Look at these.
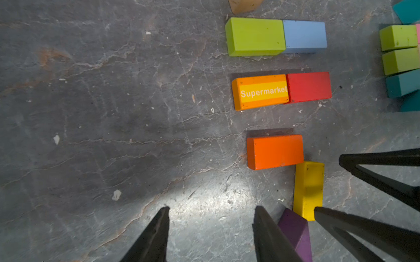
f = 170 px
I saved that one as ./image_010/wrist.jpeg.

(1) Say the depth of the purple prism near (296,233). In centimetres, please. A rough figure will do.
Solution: 17 centimetres
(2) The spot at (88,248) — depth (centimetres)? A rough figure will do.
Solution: 14 centimetres
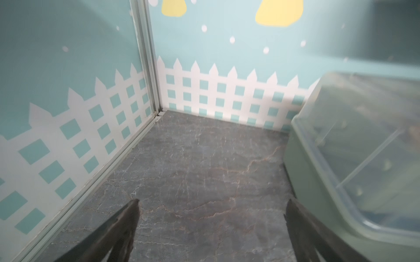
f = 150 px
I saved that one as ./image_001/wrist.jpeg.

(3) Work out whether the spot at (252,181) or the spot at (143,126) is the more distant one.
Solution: The spot at (143,126)
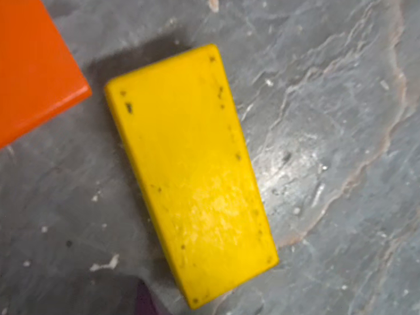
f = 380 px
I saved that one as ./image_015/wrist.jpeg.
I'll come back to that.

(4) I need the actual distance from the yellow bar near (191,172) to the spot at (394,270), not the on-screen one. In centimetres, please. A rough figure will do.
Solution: 10 centimetres
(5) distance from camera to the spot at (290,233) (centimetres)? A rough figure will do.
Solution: 13 centimetres
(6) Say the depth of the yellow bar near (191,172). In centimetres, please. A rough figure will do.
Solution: 9 centimetres
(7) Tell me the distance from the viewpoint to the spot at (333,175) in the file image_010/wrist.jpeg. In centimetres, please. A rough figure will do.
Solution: 22 centimetres
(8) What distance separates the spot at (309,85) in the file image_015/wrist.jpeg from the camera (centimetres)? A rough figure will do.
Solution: 12 centimetres
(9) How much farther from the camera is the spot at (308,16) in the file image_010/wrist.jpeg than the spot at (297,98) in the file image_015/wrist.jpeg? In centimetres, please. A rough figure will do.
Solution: 8 centimetres
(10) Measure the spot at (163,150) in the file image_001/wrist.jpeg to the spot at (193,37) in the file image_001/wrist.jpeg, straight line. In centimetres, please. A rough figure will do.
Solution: 31 centimetres
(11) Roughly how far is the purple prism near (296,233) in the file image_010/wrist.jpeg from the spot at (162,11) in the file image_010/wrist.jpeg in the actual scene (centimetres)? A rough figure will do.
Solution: 24 centimetres
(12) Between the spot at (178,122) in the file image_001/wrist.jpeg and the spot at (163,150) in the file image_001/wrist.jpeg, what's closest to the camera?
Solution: The spot at (163,150) in the file image_001/wrist.jpeg
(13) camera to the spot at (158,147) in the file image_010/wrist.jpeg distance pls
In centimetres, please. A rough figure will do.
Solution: 15 centimetres
